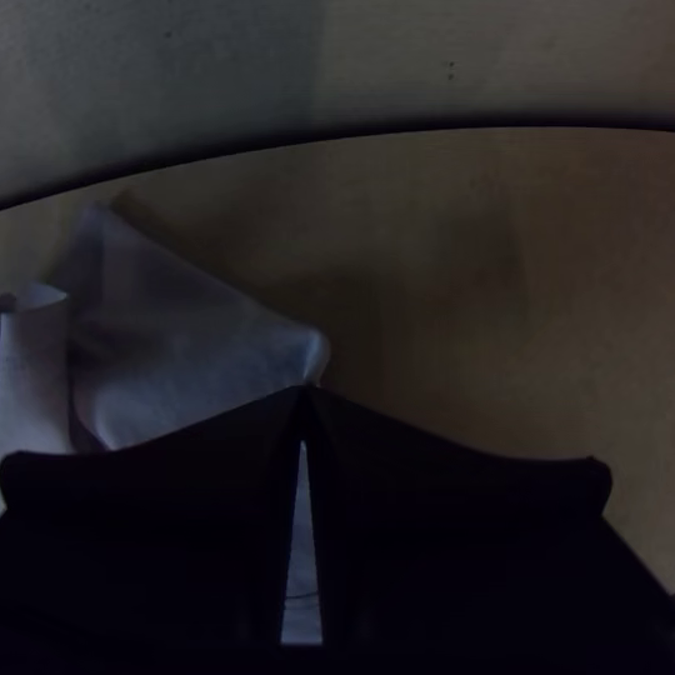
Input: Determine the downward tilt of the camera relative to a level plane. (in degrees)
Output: 82
